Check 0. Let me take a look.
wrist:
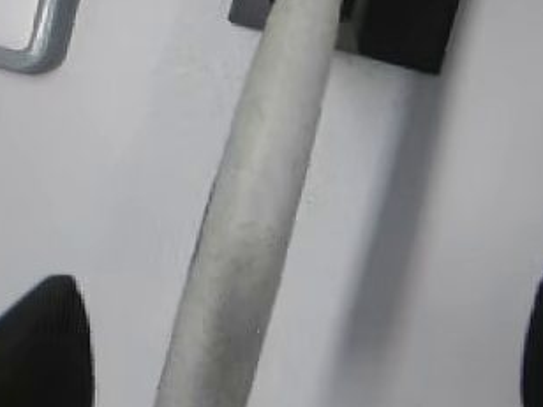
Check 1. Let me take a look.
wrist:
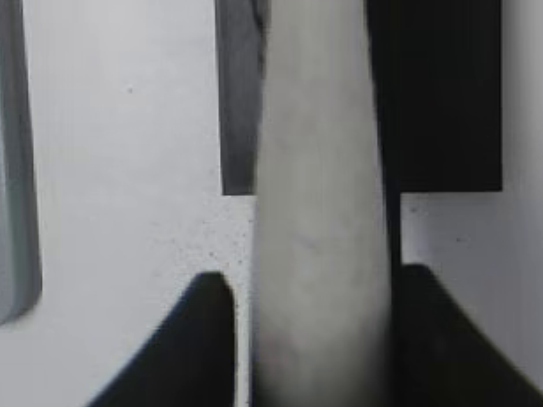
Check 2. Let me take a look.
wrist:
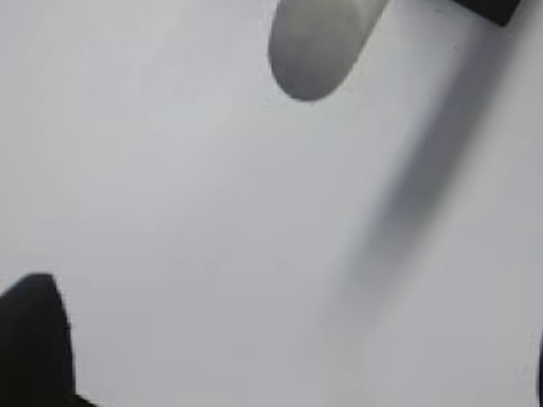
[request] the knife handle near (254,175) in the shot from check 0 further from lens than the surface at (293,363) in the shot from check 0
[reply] Nope.
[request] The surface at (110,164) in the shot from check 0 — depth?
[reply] Approximately 32.1 cm.
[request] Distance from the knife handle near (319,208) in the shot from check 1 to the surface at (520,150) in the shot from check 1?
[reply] Approximately 15.2 cm.
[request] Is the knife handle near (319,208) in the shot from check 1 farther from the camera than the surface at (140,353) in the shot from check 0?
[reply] Nope.
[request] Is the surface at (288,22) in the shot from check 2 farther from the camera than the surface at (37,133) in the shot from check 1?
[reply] Nope.
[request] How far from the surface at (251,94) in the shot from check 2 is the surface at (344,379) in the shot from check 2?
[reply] Approximately 10.4 cm.
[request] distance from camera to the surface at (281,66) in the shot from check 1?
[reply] Approximately 10.5 cm.
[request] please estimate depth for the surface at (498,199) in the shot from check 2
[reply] Approximately 29.6 cm.
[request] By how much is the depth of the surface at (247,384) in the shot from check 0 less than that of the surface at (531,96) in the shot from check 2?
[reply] 11.8 cm.
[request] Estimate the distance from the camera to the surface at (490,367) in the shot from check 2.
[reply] Approximately 29.2 cm.
